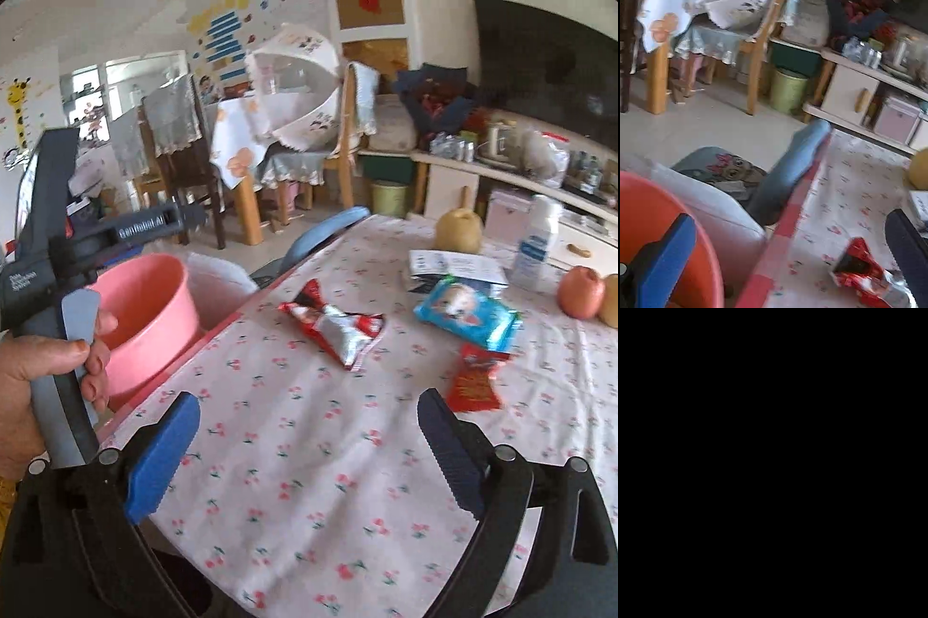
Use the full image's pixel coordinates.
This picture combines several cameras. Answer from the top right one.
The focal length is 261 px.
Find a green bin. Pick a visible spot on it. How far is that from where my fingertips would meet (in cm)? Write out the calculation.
Where the fingertips would meet: pixel (789, 212), depth: about 13.1 cm
Green bin: pixel (790, 90), depth: about 151.1 cm
Ahead = object depth - fingertip depth = 151.1 - 13.1 = 138.0 cm
Right of the fingertips: about 0.1 cm
Down from the fingertips: about -35.2 cm
Straight-line distance = sqrt(ahead^2 + right^2 + down^2) = sqrt(138.0^2 + 0.1^2 + (-35.2)^2) = 142.4 cm
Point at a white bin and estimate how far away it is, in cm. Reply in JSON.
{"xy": [713, 211], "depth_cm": 26.0}
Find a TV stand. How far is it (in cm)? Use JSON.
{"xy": [850, 94], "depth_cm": 138.5}
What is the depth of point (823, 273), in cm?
23.6
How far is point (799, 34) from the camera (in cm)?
143.5
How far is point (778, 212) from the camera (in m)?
0.344
